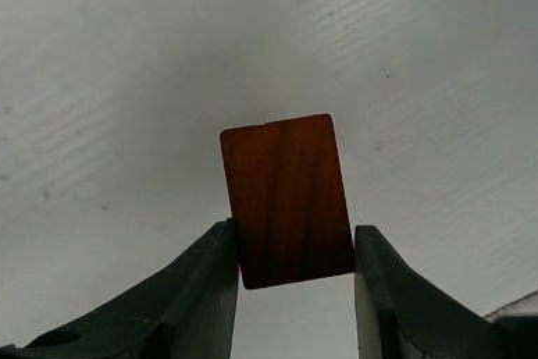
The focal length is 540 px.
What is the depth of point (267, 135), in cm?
14.6
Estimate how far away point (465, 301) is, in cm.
25.4
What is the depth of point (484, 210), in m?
0.232
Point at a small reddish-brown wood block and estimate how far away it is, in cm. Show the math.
Position in the image: (282, 166)
Opposite edges: (275, 123), (300, 280)
Apparent size = √((300 − 275)² + (280 − 123)²) = 159 px
True size ≈ 4.3 cm
Depth = focal length × true size ÷ apparent size = 540 × 4.3 ÷ 159 = 14.6 cm
